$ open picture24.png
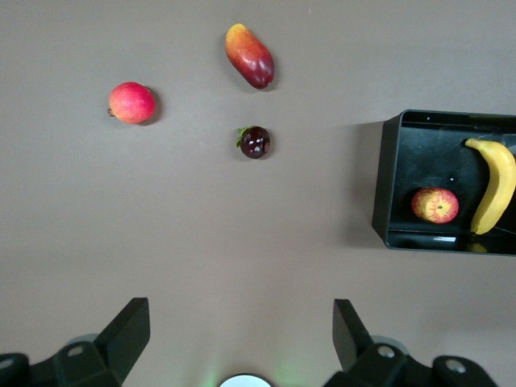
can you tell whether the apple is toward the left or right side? right
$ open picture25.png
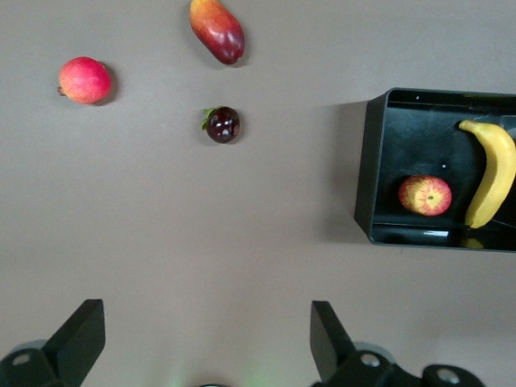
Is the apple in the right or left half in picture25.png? right
